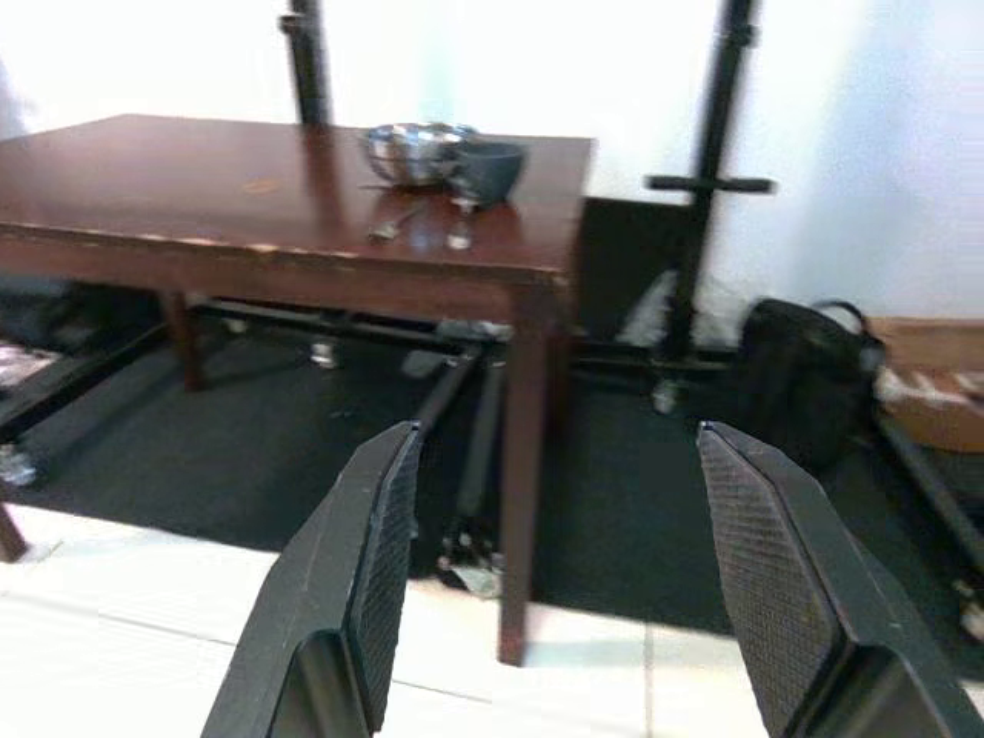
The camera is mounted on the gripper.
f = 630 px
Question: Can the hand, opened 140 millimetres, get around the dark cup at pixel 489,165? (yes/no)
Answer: yes

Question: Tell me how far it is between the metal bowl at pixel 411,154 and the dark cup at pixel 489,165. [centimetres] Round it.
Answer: 11

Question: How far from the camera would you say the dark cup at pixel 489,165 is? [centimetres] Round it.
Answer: 75

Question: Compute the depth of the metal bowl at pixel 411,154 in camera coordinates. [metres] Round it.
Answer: 0.80

